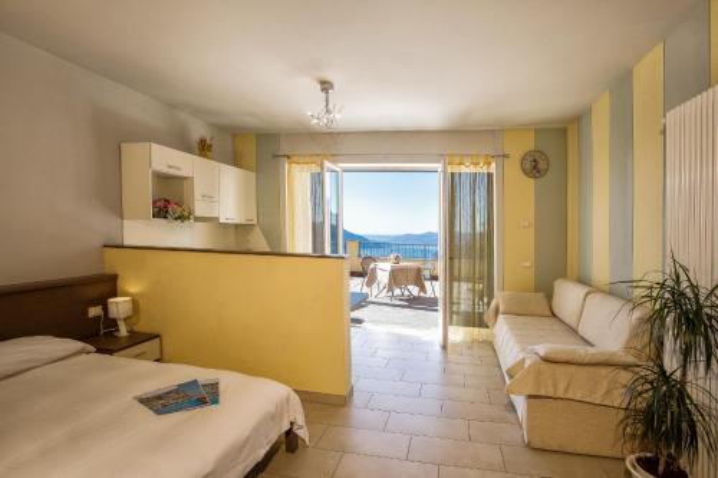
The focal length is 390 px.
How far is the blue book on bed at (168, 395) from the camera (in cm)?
202.7
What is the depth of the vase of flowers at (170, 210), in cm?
360.2
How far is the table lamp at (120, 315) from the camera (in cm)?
319.3
